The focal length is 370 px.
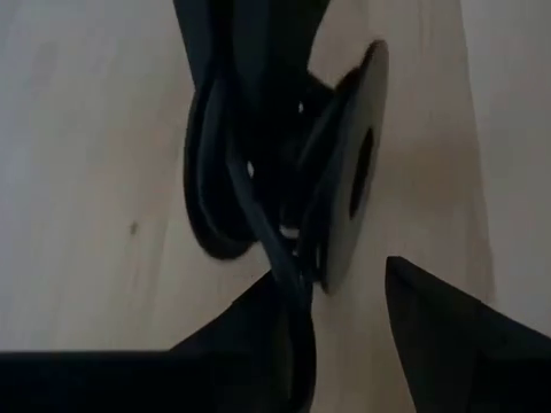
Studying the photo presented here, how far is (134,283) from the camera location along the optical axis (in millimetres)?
160

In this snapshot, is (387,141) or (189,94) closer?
(387,141)

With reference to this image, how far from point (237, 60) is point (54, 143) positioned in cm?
15.5

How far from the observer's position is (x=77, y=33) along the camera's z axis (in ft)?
0.753

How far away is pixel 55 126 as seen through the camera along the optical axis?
205 mm

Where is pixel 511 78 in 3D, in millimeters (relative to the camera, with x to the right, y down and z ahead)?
(101, -55, 150)

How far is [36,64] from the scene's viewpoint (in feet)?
0.749

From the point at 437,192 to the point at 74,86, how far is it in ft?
0.648

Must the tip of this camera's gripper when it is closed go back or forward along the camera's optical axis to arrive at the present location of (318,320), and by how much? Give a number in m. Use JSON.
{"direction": "forward", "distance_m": 0.027}

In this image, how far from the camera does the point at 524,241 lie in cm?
12.6

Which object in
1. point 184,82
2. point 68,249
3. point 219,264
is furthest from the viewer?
point 184,82

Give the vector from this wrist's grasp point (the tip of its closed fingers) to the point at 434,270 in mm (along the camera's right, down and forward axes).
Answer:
(38, 3, 23)

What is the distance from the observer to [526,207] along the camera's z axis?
0.130m

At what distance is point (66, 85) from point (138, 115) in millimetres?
55

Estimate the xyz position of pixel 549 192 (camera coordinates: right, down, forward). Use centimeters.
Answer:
(10.3, -0.5, 13.0)

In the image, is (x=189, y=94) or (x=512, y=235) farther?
(x=189, y=94)

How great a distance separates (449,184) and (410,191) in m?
0.015

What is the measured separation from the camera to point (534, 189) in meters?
0.131

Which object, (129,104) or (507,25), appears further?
(129,104)

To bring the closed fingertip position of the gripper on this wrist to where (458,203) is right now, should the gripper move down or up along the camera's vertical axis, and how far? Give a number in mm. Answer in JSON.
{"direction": "up", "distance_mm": 21}

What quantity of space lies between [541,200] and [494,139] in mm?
30

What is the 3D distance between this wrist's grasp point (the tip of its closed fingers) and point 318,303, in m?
0.034

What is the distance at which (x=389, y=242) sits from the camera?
0.139m

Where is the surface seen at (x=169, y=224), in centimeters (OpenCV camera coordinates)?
(-4.6, 0.8, 16.6)

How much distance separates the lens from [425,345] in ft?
0.247

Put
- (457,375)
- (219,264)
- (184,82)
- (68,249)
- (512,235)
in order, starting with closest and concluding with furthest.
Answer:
(457,375) → (512,235) → (219,264) → (68,249) → (184,82)

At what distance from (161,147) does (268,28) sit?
0.380ft
